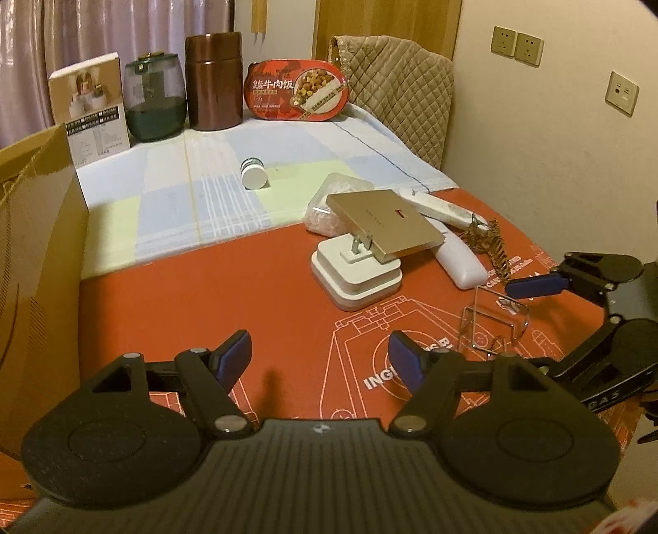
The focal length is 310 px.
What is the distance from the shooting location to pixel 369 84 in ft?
2.17

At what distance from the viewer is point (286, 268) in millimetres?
274

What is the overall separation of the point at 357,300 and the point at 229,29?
4.624ft

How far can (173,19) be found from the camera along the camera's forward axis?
0.89m

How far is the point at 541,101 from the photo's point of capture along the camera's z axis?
0.59 meters

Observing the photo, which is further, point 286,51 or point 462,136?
point 462,136

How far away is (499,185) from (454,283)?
0.74 metres

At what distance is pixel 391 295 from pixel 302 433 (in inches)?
8.28

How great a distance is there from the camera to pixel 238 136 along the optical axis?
502 millimetres

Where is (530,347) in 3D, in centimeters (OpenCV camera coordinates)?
(18.5, 7.7, 21.8)

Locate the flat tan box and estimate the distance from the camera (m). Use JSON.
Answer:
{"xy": [385, 228], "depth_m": 0.265}

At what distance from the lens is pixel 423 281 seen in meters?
0.27

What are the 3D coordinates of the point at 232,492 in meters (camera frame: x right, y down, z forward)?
(-0.015, 0.040, 0.040)

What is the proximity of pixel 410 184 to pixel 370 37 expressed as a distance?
479 millimetres

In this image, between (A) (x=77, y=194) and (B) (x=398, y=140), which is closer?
(A) (x=77, y=194)

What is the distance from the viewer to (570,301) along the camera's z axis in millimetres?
262

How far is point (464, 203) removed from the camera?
1.288 ft

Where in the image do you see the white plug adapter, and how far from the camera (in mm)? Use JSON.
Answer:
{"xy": [356, 273], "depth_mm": 235}

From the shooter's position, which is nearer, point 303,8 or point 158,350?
point 158,350
